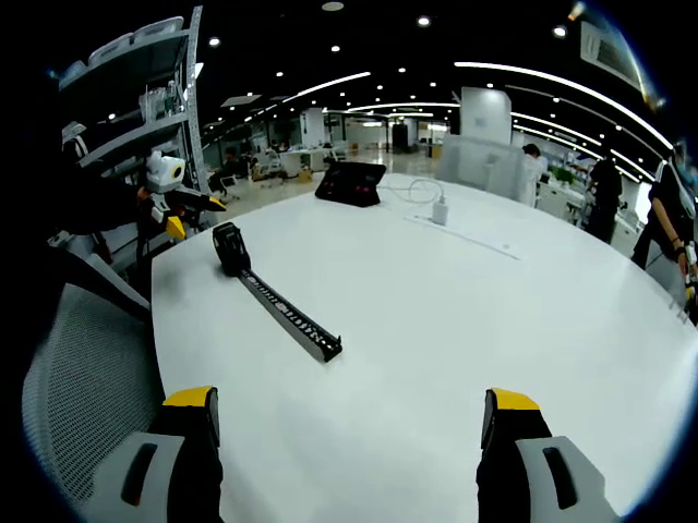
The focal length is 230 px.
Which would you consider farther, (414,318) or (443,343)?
(414,318)

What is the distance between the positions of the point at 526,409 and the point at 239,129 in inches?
264.97

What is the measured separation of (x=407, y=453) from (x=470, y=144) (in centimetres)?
127.6

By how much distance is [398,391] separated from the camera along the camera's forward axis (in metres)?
0.198

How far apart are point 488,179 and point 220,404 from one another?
1255 mm

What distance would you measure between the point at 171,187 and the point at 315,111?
5.990 meters

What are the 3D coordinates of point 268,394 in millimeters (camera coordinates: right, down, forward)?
(-81, 115, 198)

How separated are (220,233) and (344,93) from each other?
622.1 cm

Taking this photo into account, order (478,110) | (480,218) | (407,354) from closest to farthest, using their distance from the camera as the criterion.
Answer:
(407,354) → (480,218) → (478,110)

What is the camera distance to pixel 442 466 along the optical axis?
0.131 m

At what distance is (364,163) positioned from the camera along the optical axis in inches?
26.19

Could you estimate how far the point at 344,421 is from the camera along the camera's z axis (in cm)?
17.6

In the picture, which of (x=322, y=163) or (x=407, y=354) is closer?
(x=407, y=354)

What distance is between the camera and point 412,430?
0.538ft

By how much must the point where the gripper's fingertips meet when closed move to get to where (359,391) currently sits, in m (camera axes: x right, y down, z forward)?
(0.004, 0.046, 0.076)

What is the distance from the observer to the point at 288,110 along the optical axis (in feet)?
15.692

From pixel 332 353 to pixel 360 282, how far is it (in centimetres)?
13.5

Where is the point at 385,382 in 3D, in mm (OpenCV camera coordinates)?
(34, 102, 207)

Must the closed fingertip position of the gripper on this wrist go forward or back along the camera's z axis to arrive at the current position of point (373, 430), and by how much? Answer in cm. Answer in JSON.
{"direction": "forward", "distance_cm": 4.2}

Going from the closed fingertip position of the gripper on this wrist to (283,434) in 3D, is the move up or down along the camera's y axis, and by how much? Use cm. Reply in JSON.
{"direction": "down", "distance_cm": 7.6}

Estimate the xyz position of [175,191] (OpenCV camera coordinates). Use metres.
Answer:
(-0.349, -0.173, 0.337)

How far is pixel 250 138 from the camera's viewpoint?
185.75 inches

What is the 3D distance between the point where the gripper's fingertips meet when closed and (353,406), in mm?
84

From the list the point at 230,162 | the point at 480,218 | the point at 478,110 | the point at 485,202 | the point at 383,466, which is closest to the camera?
the point at 383,466

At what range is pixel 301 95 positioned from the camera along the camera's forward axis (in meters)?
4.353

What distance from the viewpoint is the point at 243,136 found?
15.364 feet

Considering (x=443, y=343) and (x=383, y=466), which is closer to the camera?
(x=383, y=466)
